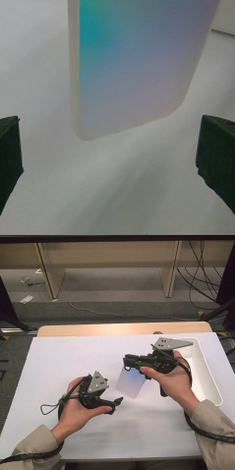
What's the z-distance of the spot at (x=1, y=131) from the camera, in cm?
8.3 centimeters
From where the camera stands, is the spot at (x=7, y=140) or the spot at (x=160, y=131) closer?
the spot at (x=7, y=140)
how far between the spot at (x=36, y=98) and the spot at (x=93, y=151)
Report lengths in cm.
8.3 centimeters
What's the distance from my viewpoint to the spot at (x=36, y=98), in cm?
23.1 centimeters
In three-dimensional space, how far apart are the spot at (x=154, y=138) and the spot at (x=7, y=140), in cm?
14.0 centimeters
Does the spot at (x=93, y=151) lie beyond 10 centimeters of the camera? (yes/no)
yes
